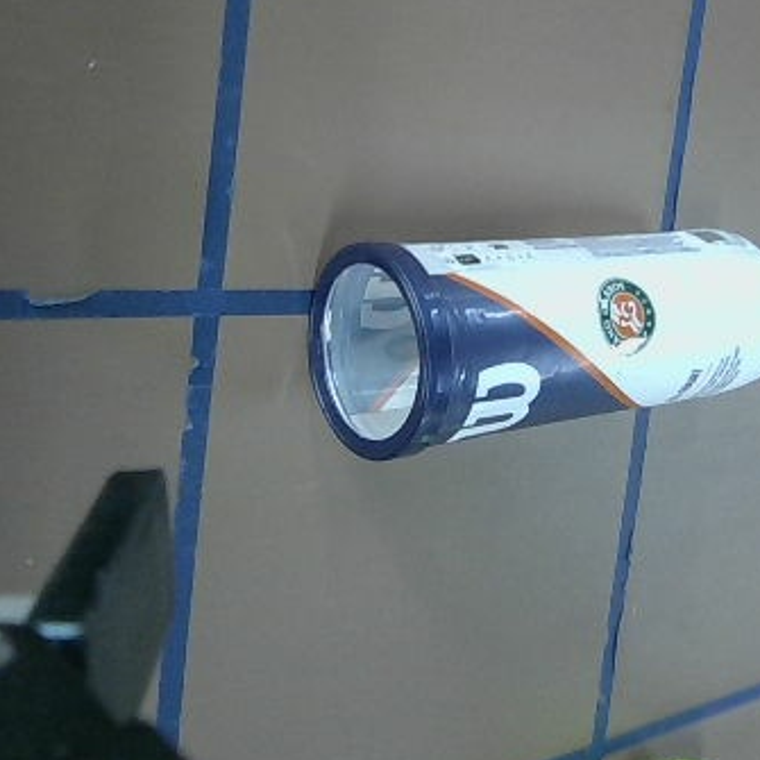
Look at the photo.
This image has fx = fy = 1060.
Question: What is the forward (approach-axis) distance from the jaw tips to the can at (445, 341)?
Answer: Roughly 189 millimeters ahead of the tips.

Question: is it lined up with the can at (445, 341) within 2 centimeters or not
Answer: no

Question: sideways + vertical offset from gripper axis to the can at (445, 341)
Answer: Move the gripper 4 millimeters to the left and 40 millimeters down.

